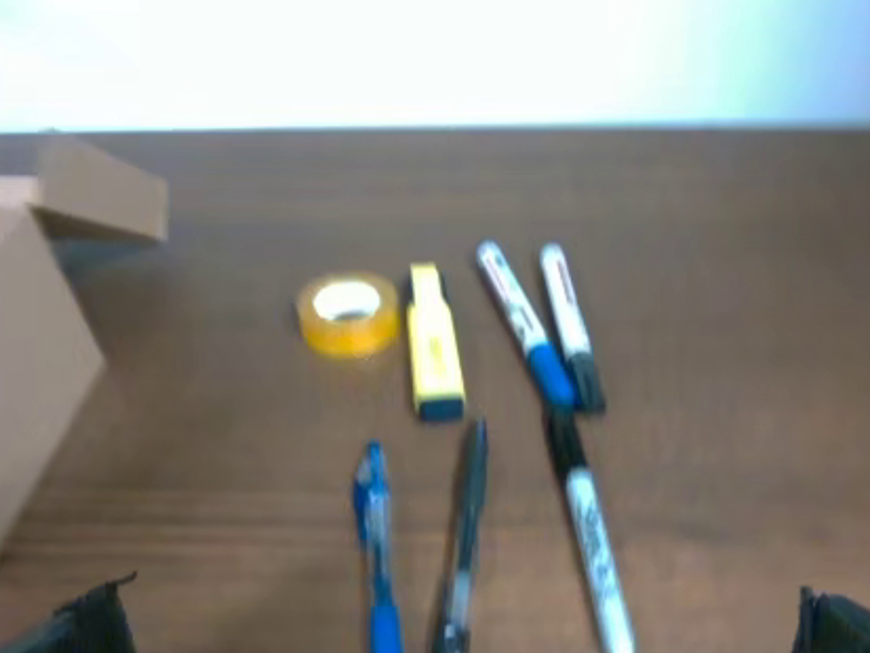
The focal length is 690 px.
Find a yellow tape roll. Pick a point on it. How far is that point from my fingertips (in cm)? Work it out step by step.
Where the fingertips would meet: at (468, 627), depth: about 9.5 cm
Yellow tape roll: at (346, 302), depth: about 39.9 cm
Ahead = object depth - fingertip depth = 39.9 - 9.5 = 30.4 cm
Right of the fingertips: about -7.2 cm
Down from the fingertips: about -7.8 cm
Total distance = sqrt(ahead^2 + right^2 + down^2) = sqrt(30.4^2 + (-7.2)^2 + (-7.8)^2) = 32.2 cm
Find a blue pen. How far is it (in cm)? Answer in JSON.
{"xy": [371, 481], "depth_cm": 31.8}
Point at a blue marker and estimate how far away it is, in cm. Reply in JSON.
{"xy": [544, 361], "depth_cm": 36.7}
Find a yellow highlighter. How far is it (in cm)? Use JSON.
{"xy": [437, 367], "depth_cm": 36.2}
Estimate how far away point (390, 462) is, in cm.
33.5
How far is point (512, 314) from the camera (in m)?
0.40
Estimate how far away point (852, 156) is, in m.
0.57
